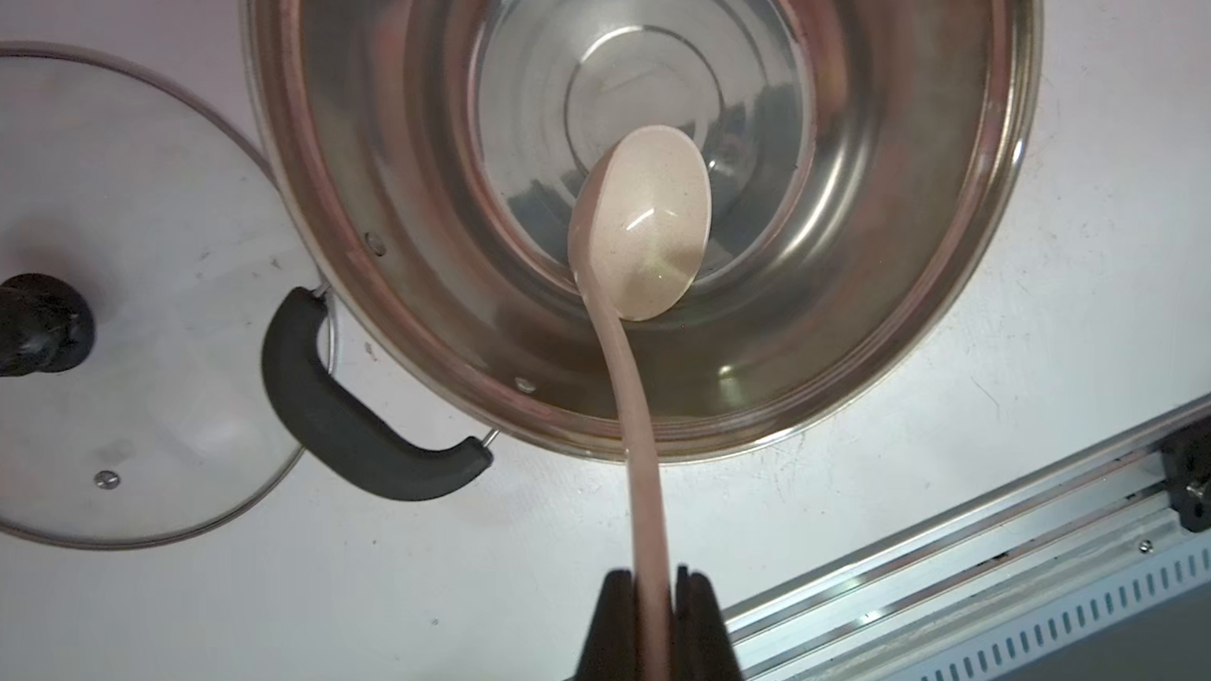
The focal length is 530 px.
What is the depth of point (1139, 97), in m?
0.314
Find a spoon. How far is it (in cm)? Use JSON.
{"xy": [640, 223], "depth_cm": 25.8}
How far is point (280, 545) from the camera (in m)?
0.319
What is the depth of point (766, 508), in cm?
34.1
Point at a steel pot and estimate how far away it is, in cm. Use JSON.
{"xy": [504, 0], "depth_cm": 25.9}
